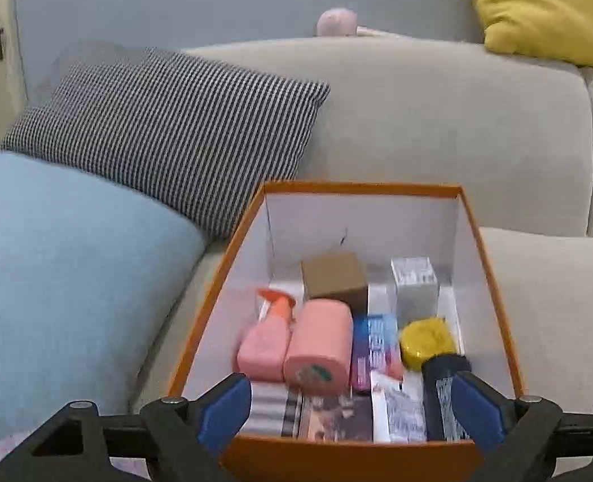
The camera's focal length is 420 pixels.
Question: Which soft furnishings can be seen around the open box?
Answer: a sofa and cushions

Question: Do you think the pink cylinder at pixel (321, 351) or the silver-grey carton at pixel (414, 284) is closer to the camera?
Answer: the pink cylinder

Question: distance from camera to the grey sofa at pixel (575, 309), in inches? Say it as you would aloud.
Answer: eighteen inches

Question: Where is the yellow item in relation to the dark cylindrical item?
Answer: The yellow item is just behind the dark cylindrical item, inside the box.

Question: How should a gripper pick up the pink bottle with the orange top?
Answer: Grip it gently around its pink body and lift it straight up, without pressing the orange top.

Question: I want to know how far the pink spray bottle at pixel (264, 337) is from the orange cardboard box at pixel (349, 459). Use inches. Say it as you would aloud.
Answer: seven inches

